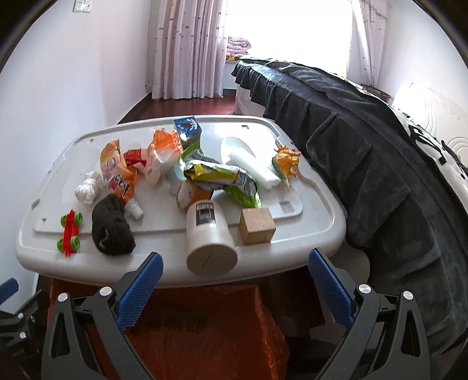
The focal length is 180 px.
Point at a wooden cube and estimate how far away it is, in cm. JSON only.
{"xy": [257, 227], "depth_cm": 21.5}
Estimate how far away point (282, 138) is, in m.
0.448
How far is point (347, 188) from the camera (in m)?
0.330
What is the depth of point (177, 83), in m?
1.650
